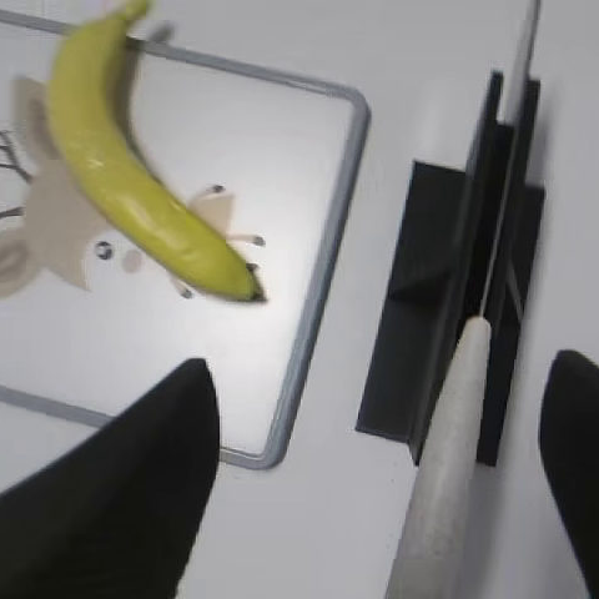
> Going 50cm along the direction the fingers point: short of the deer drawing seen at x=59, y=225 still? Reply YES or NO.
NO.
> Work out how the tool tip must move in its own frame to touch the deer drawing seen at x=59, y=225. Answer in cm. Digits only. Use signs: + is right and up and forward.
(-17.7, -4.4, 23.3)
